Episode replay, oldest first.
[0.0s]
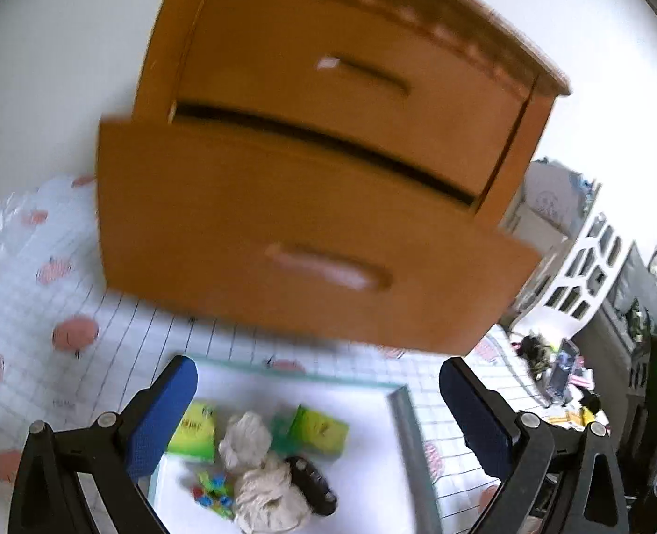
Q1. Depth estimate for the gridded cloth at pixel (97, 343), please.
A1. Roughly 10.9 in from the viewpoint.

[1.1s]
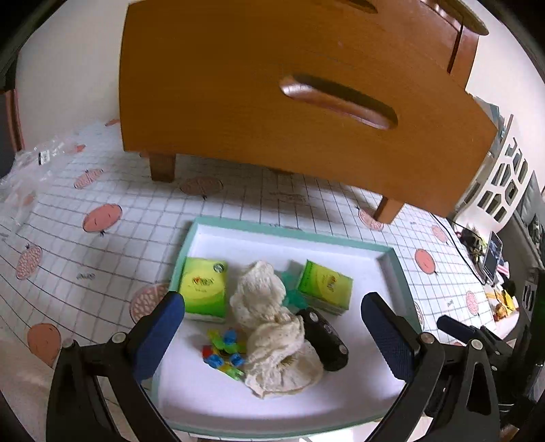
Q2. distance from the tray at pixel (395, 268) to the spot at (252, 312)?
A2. About 9.5 in apart.

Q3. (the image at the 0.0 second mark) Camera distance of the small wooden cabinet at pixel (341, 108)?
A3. About 10.9 in.

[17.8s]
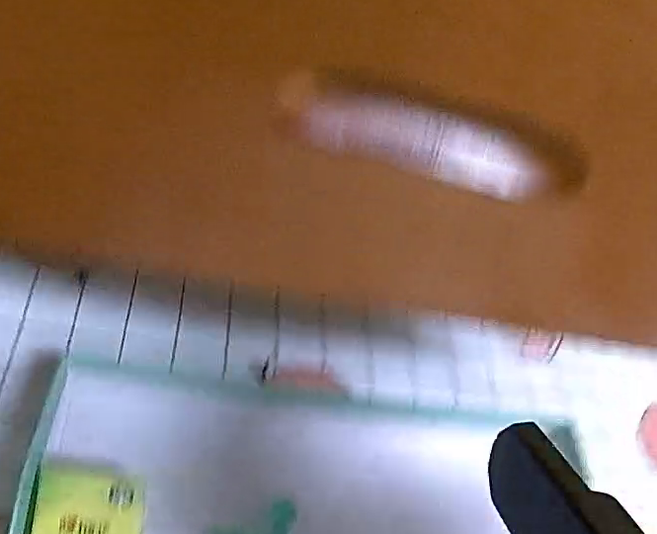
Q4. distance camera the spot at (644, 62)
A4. The spot at (644, 62) sits about 6.0 in away.

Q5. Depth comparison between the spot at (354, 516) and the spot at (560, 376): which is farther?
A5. I'd go with the spot at (560, 376).

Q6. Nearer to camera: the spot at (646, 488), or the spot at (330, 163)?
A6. The spot at (330, 163), I think.

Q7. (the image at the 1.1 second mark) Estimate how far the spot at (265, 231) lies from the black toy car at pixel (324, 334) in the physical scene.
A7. roughly 6.0 in

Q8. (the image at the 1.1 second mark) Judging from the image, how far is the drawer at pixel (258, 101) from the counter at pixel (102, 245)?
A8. Close to 10.7 in.

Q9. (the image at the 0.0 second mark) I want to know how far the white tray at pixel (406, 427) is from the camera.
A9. I'd estimate 13.5 in.

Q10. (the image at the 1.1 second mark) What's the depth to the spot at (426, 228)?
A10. Somewhere near 17.6 in.

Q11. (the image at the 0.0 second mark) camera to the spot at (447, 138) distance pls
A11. Maybe 11.7 in.

